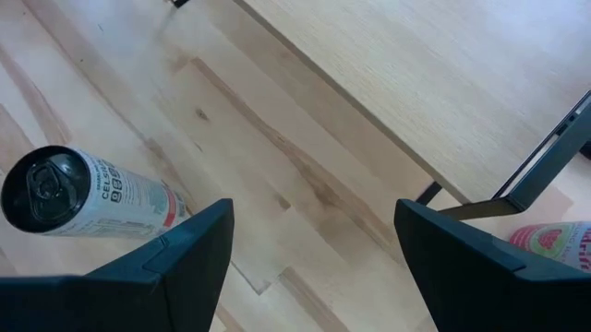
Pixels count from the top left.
1. Which side of centre would the dark lid appear on in a copy of this photo wrongly mirrored left-to-right twice, left or right?
Left.
2. Would the dark lid have to move leftward in the picture to reach its centre?
No.
